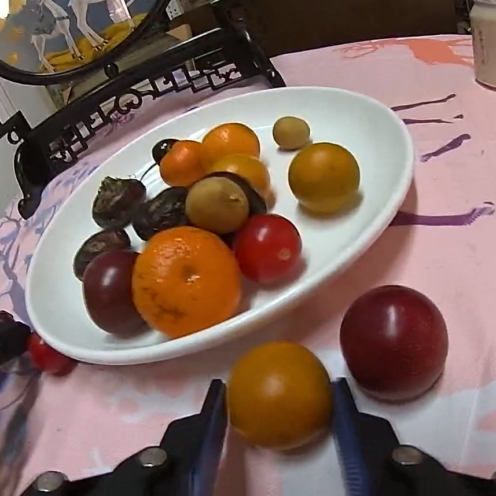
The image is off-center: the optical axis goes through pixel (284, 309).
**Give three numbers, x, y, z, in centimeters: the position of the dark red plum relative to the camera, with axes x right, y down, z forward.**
3.4, 1.3, 10.1

